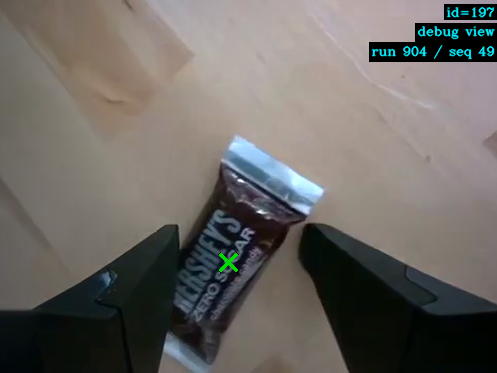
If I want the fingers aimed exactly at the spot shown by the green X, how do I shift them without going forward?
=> Shift it 0.9 cm left and 0.1 cm down.
